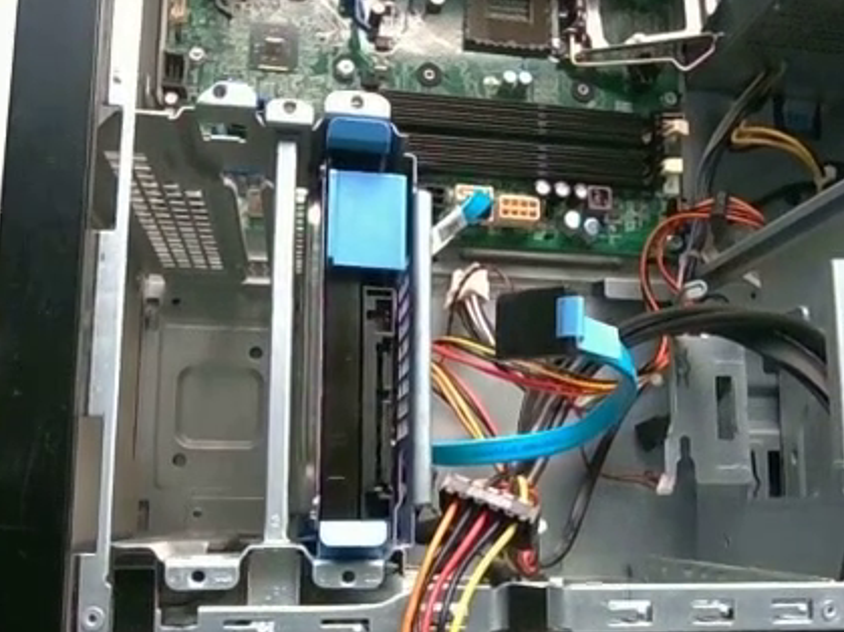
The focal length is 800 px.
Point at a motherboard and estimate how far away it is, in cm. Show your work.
Pixel: (436, 11)
Edge pixels: (160, 83), (681, 83)
Size in the image = 681 - 160 = 521 px
True size: about 25.0 cm
Depth = focal length * true size / size in the image = 800 * 25.0 / 521 = 38.4 cm
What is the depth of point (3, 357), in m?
0.18
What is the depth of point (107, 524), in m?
0.18
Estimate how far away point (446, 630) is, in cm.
18.4
